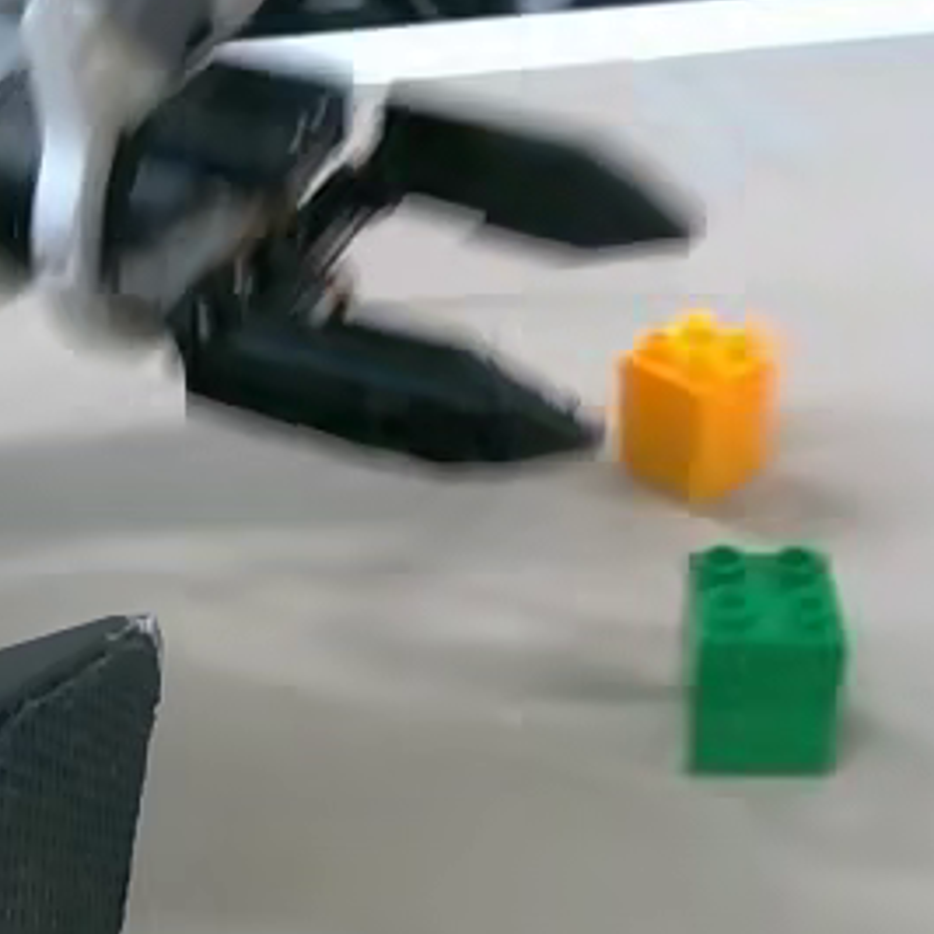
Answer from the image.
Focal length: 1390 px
**Question:** the orange cube how wide
**Answer:** 44 mm

**Question:** Estimate how far from the lens the orange cube is.
**Answer:** 361 mm

